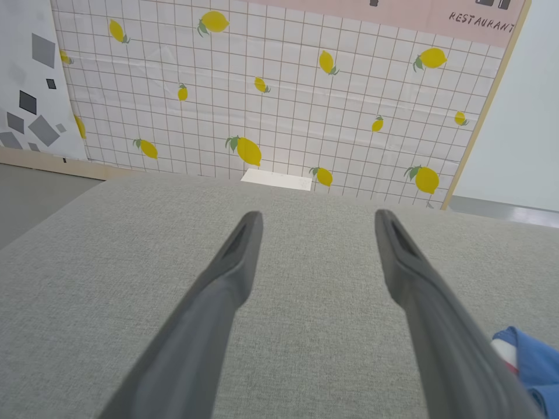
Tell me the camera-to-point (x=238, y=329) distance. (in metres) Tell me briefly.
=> Point (x=238, y=329) has a depth from the camera of 0.225 m.
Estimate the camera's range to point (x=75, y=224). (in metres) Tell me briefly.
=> Point (x=75, y=224) has a depth from the camera of 0.342 m.
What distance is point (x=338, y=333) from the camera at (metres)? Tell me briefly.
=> Looking through the camera, point (x=338, y=333) is about 0.223 m away.
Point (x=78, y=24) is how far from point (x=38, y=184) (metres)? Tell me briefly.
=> The estimated distance from point (x=78, y=24) to point (x=38, y=184) is 0.602 m.
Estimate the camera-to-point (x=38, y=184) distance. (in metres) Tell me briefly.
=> Seen from the camera, point (x=38, y=184) lies at a depth of 1.096 m.
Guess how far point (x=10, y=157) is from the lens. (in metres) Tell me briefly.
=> Point (x=10, y=157) is at a depth of 1.159 m.
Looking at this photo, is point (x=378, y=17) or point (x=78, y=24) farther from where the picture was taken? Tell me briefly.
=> Of point (x=378, y=17) and point (x=78, y=24), the more distant from the viewpoint is point (x=78, y=24).
